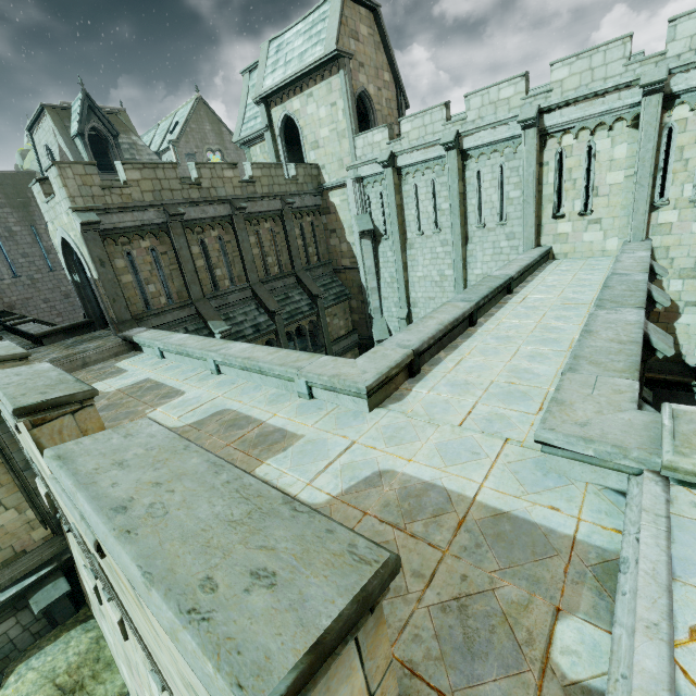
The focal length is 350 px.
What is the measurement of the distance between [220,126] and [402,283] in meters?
46.9

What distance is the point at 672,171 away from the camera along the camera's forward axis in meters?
12.0

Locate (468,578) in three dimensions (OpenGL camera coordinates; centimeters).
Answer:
(103, -197, -299)

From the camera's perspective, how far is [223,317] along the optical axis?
16812mm

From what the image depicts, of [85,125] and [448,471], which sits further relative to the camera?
[85,125]

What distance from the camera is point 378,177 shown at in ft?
61.8

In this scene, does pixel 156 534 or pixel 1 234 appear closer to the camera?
pixel 156 534

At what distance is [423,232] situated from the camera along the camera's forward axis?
1836cm

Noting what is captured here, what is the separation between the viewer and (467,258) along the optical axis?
1741 cm

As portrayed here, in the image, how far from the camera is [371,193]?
1948cm

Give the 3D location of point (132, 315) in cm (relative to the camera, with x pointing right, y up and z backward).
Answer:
(-865, 128, -1394)

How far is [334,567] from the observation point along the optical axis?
1294 mm

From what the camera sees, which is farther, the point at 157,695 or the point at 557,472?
the point at 157,695

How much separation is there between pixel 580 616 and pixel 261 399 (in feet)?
18.5

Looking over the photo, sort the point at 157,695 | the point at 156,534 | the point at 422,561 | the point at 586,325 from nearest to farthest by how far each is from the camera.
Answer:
the point at 156,534 → the point at 422,561 → the point at 586,325 → the point at 157,695

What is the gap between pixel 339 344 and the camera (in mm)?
22375

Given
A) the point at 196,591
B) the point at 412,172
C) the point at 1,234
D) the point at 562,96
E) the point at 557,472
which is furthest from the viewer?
the point at 1,234

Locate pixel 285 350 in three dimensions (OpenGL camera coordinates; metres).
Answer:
(-1.38, -0.06, -7.66)

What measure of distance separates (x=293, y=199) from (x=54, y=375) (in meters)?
17.0

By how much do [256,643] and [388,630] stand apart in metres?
2.23

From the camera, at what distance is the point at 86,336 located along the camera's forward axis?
14922 mm

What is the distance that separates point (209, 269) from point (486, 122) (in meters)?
13.9

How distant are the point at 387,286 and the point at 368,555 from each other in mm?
20174
